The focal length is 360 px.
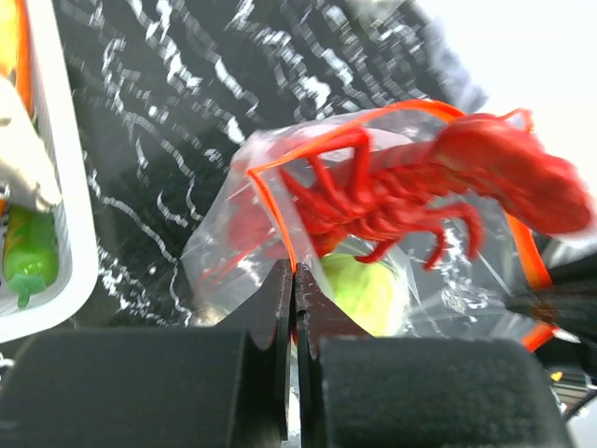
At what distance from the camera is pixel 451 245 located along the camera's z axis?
0.46m

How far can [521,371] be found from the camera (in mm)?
33

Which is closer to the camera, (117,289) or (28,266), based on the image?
(28,266)

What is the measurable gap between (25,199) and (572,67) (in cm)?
66.2

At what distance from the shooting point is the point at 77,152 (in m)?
0.24

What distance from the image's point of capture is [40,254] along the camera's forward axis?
0.774 feet

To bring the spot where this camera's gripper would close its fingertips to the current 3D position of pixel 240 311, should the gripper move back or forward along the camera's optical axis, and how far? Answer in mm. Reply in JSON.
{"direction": "back", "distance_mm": 55}

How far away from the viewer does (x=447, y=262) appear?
0.46 metres

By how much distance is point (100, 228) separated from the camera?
0.32m

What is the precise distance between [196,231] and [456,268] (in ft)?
1.05

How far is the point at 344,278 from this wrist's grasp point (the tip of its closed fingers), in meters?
0.15

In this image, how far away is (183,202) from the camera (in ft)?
1.17

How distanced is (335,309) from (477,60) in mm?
597

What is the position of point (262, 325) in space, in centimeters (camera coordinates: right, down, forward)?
(-0.9, 2.3, 8.5)

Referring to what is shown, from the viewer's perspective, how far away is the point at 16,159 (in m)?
0.22

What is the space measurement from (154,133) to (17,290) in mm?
194

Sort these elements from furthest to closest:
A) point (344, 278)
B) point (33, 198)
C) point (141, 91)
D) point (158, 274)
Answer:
1. point (141, 91)
2. point (158, 274)
3. point (344, 278)
4. point (33, 198)

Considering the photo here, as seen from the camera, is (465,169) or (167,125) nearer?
(465,169)

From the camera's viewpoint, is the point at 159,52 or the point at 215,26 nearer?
the point at 159,52

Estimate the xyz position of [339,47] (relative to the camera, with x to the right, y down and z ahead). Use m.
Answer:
(0.052, -0.239, 0.479)

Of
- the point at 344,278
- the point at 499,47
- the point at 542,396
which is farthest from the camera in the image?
the point at 499,47

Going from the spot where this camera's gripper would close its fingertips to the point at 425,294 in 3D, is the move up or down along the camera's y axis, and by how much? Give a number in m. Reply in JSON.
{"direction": "down", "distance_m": 0.061}

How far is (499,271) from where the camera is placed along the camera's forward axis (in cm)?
48.4

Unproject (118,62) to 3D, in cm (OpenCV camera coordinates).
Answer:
(-18.6, -16.9, 36.7)

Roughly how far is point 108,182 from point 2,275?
0.409 ft

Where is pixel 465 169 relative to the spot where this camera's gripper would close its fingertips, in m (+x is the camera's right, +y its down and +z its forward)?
(0.078, -0.046, 0.016)

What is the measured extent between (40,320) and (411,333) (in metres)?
0.35
